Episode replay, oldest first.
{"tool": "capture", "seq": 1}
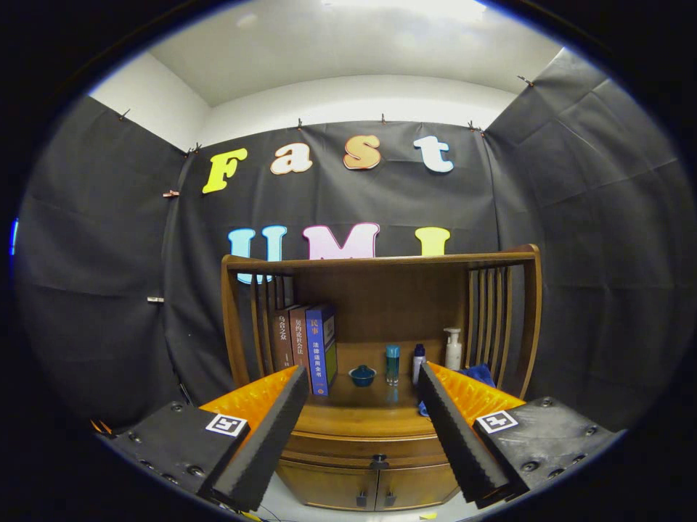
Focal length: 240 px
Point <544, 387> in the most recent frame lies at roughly 61.7 centimeters from the camera.
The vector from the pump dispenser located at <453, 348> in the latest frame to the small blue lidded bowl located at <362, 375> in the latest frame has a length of 25.7 centimeters.
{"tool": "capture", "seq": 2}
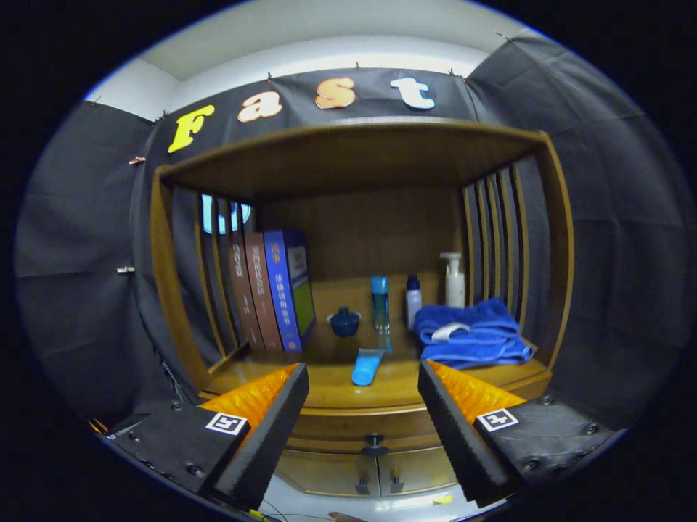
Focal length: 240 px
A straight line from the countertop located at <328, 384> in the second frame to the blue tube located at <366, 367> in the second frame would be 6.6 centimeters long.
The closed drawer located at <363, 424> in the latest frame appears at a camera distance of 23.1 centimeters.
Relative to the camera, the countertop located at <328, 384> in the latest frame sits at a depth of 30.6 centimeters.
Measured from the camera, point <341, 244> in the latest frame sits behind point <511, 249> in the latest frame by 23.4 centimeters.
